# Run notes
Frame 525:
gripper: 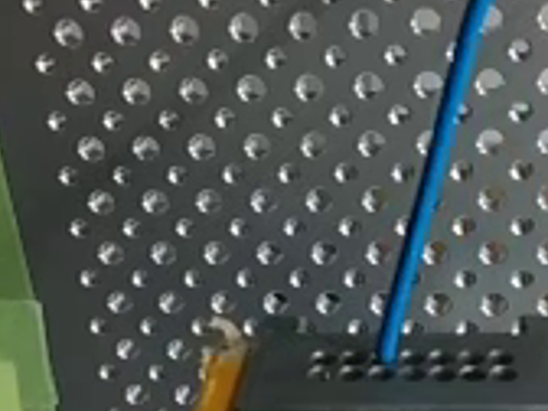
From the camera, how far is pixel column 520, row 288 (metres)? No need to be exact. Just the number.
0.34

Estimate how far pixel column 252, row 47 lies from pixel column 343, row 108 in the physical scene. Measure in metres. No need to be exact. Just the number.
0.04

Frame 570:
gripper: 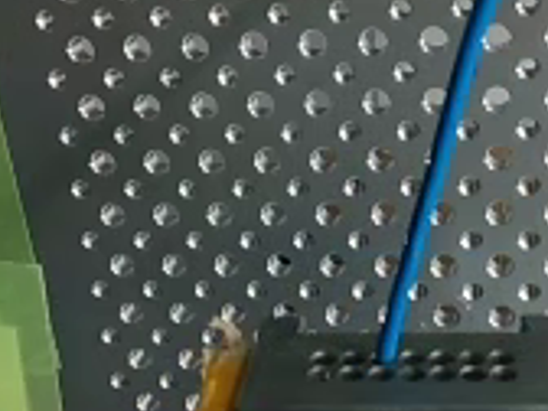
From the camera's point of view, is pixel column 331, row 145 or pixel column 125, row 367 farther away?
pixel column 125, row 367

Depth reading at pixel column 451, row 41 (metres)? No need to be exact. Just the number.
0.31

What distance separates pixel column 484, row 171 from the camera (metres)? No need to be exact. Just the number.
0.33

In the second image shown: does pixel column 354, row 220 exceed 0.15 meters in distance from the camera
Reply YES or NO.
YES.

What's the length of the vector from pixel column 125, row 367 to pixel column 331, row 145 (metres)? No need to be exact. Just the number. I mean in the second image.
0.13

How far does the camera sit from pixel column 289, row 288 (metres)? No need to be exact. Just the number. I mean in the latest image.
0.36

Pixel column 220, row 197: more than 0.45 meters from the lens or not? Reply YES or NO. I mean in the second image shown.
NO.

